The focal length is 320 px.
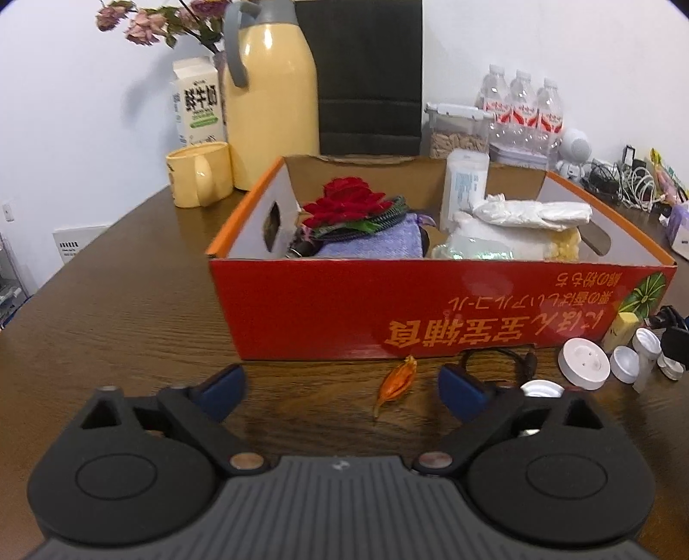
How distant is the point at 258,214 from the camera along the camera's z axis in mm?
219

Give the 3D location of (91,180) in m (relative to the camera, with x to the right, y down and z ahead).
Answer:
(-0.749, -0.321, 0.705)

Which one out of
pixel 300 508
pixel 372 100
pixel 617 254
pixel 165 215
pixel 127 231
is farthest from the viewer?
pixel 372 100

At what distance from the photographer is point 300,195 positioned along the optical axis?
1.151 feet

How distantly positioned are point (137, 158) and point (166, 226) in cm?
50.9

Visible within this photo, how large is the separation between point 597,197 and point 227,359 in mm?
741

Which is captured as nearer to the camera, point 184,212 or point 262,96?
point 262,96

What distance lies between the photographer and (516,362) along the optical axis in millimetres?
177

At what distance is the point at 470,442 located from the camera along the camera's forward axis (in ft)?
0.21

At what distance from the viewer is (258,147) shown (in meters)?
0.40

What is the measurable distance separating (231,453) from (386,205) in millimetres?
202

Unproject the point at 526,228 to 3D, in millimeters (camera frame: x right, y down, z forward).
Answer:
(136, -44, 206)

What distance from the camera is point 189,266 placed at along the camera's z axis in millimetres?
277

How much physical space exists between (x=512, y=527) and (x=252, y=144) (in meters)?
0.46

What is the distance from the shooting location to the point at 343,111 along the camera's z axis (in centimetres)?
49.3

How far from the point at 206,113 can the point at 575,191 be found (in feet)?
1.82

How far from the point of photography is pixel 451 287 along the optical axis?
14.8 cm

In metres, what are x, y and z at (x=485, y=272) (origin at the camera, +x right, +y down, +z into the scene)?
(0.068, -0.007, 0.143)

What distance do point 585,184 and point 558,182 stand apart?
40.0 cm

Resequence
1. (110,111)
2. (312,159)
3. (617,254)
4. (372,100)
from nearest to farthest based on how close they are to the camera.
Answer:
(617,254)
(312,159)
(372,100)
(110,111)

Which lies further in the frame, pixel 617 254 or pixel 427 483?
pixel 617 254

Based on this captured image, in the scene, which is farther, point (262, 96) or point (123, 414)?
point (262, 96)

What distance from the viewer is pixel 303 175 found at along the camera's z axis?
0.34m
